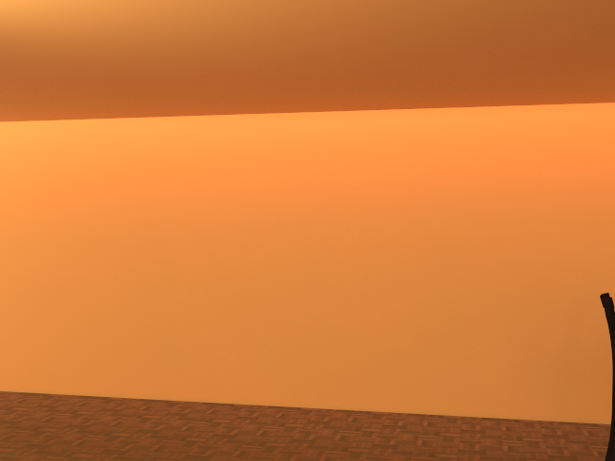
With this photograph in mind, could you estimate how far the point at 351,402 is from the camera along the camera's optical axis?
4943 millimetres

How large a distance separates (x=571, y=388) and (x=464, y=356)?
1.98ft

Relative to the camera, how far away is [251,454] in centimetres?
395

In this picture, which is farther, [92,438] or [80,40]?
[92,438]

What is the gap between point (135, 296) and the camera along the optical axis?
5.23 meters

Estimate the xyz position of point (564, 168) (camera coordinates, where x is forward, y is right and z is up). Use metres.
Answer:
(4.70, 1.42, 0.34)

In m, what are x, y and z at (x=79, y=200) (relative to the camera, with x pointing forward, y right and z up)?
(5.30, -1.46, 0.19)

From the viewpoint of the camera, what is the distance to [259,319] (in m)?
5.06

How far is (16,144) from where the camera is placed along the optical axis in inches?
212

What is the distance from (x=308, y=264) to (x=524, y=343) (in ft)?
4.33

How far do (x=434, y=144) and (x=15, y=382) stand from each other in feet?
10.2

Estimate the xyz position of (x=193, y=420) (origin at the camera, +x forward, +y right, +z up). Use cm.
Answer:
(466, -64, -107)

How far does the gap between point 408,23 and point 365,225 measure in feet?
7.93

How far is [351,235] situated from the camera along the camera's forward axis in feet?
16.2

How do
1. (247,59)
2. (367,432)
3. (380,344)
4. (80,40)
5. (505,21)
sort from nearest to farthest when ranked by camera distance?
(505,21) → (80,40) → (247,59) → (367,432) → (380,344)

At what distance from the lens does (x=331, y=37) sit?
9.09 feet

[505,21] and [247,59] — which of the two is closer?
[505,21]

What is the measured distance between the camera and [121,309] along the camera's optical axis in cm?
525

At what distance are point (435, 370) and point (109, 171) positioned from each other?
7.72 feet

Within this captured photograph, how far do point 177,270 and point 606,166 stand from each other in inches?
101

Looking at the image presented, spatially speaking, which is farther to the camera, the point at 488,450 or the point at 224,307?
the point at 224,307

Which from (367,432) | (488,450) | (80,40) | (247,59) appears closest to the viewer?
(80,40)

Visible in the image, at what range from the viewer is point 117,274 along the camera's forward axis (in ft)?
17.2
